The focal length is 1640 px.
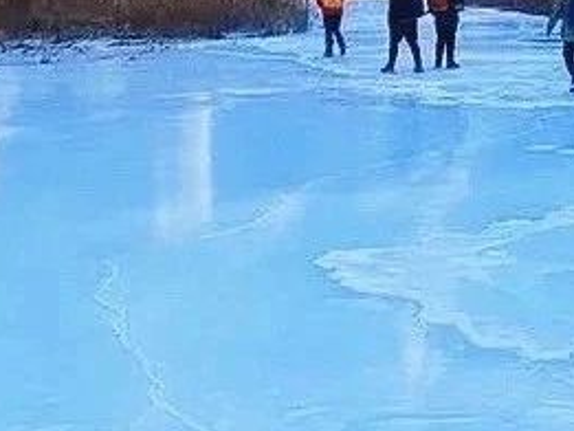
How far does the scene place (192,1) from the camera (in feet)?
89.7

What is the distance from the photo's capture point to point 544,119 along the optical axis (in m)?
10.5

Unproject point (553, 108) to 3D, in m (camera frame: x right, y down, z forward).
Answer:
(1.85, -0.75, 11.35)

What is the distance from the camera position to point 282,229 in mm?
6270

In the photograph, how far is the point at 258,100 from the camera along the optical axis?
40.8ft

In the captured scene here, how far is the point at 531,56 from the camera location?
60.7 ft

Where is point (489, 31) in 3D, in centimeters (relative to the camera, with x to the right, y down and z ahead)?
(324, -295, 2631)

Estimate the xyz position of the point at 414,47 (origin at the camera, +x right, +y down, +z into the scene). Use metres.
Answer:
(1.20, -1.58, 15.46)

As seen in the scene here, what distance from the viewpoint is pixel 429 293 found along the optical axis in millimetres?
4965

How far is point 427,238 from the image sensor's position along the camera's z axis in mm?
5978

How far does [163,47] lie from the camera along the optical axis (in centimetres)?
2122

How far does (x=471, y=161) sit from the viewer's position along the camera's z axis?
27.4 feet
